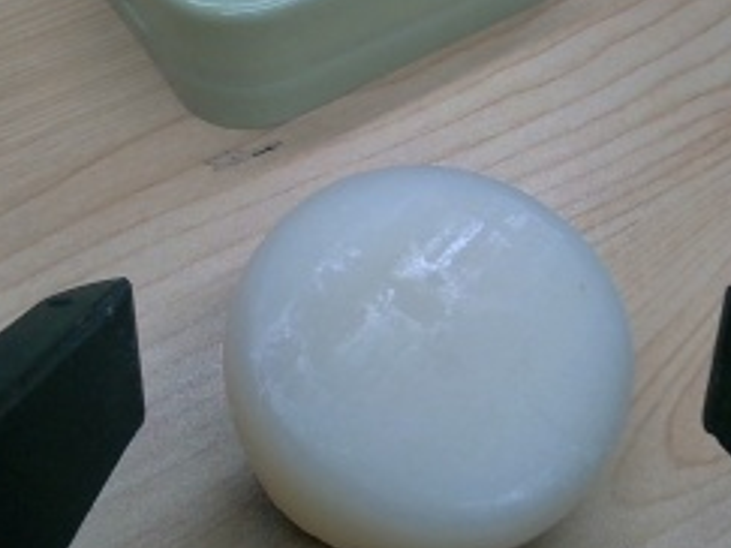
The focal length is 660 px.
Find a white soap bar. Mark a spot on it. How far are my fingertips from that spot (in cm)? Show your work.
Where the fingertips would meet: pixel (414, 317), depth ≈ 11.4 cm
White soap bar: pixel (428, 362), depth ≈ 9.6 cm
Ahead = object depth − fingertip depth = 9.6 − 11.4 = -1.8 cm
Right of the fingertips ≈ 0.1 cm
Down from the fingertips ≈ 0.6 cm
Straight-line distance = √(ahead² + right² + down²) = √((-1.8)² + 0.1² + 0.6²) = 1.9 cm
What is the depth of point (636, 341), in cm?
14.0
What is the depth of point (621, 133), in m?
0.169
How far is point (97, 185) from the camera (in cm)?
15.4
